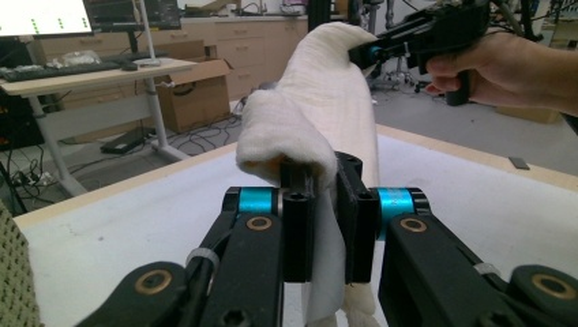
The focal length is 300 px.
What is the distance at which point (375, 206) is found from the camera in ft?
0.260

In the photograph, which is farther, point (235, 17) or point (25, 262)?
point (235, 17)

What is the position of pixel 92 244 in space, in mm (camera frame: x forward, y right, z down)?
(339, -228, 94)

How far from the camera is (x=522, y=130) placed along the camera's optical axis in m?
2.428

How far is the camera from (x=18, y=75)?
49.12 inches

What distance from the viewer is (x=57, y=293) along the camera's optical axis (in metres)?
0.280

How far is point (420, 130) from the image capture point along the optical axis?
8.231 ft

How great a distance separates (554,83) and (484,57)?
6.6 cm

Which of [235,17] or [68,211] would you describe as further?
[235,17]

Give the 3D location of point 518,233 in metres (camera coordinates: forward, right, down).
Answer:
(0.341, 0.267, 0.081)

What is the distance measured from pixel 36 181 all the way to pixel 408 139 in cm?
206.1

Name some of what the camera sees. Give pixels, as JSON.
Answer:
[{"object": "cloth", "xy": [321, 123]}]

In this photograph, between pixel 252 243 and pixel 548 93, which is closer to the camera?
pixel 252 243

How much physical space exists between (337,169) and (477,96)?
32.3 centimetres

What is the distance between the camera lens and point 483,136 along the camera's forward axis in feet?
7.694

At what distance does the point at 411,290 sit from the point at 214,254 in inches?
1.70

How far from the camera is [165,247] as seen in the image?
33.4cm

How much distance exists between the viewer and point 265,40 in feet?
10.316
